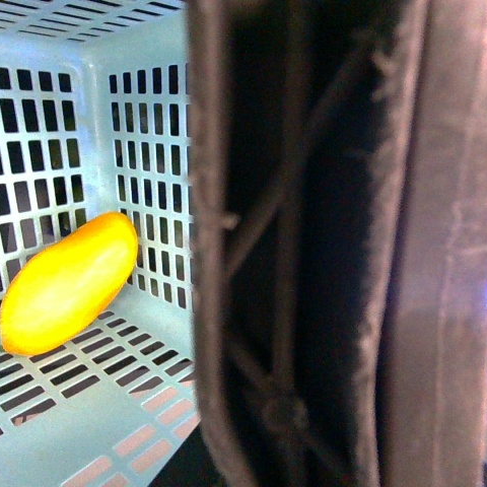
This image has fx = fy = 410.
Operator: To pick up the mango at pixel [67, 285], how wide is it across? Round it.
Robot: 0.06 metres.
